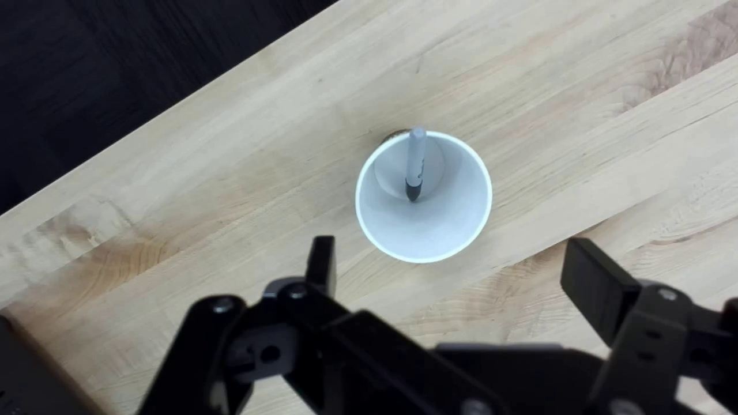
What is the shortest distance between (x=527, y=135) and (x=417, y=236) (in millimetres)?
142

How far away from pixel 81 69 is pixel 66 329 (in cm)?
101.4

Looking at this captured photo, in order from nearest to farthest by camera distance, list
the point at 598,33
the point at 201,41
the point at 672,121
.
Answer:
the point at 598,33 < the point at 672,121 < the point at 201,41

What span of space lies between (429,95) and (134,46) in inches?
43.23

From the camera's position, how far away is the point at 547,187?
0.38 m

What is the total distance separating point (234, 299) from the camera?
4.35 inches

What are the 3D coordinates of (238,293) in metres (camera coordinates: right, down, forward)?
(-0.129, 0.082, 0.411)

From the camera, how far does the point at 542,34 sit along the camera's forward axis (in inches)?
13.38

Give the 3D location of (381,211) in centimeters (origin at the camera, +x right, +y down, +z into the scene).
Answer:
(0.7, 0.2, 32.5)

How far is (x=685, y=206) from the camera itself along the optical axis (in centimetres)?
38.7

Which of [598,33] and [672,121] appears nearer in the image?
[598,33]

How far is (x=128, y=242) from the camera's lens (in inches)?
15.48

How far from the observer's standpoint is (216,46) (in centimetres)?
114.0

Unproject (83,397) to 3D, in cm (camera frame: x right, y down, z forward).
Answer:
(-30.6, 20.0, 44.8)

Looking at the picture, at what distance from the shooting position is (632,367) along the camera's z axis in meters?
0.08

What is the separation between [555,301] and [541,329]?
34mm

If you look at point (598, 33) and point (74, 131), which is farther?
point (74, 131)

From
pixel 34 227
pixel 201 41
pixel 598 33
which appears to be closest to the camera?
pixel 598 33

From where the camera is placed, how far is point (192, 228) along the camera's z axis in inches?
15.32

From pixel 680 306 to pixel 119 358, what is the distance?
486 millimetres

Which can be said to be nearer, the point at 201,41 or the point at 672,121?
the point at 672,121

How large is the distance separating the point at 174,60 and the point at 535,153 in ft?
3.59

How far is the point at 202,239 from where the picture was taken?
15.47 inches
